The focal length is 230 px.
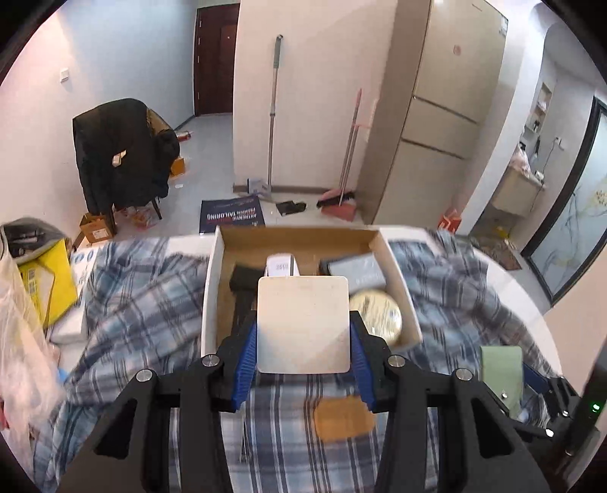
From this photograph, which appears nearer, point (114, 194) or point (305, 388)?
point (305, 388)

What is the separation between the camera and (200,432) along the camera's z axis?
4.3 centimetres

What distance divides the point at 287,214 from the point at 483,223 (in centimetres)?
215.5

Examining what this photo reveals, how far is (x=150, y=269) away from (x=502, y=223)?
3293 mm

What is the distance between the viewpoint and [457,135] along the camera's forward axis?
0.958 m

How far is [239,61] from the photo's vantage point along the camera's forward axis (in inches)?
39.70

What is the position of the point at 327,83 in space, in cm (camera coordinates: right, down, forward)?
(15.5, -108.4, 116.7)

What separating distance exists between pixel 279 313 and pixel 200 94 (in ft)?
14.450

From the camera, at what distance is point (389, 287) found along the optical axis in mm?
307

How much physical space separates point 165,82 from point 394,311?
3.505m

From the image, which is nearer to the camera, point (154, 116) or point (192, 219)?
point (154, 116)

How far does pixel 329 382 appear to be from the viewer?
22.0cm

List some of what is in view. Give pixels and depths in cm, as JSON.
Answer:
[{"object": "cardboard box", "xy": [398, 273], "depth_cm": 29.0}, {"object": "white square box", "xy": [304, 324], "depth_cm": 10.6}]

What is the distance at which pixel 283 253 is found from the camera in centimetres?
33.7

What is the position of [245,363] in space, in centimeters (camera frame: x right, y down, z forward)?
(-2.2, 4.1, 8.0)

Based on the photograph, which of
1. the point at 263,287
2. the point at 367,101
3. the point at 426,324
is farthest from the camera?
the point at 367,101

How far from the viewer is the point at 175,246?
1.097ft

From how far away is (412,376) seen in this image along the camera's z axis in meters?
0.063
